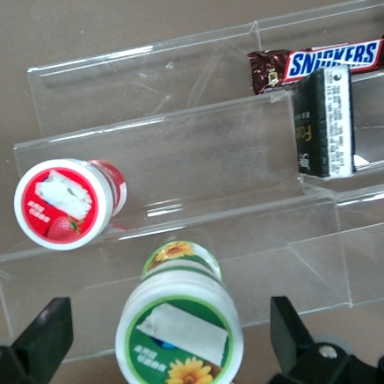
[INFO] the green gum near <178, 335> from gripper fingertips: 0.7 in
